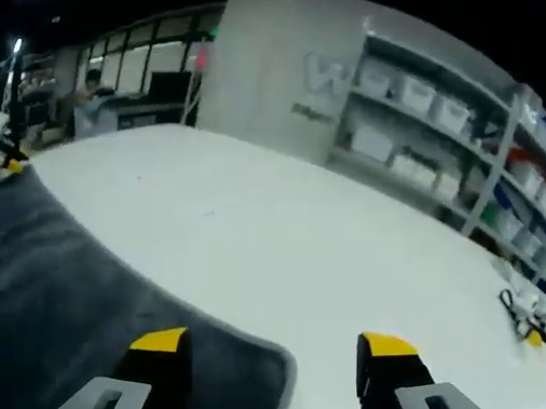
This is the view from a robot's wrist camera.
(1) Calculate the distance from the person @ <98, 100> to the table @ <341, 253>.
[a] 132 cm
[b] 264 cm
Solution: [b]
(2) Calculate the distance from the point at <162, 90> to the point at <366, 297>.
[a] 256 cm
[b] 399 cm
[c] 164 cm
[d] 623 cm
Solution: [b]
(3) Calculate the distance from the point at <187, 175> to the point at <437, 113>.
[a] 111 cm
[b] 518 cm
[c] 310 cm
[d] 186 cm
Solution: [d]
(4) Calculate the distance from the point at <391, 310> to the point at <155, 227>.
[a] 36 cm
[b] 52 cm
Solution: [a]
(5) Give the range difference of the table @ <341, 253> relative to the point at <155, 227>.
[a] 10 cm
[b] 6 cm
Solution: [b]
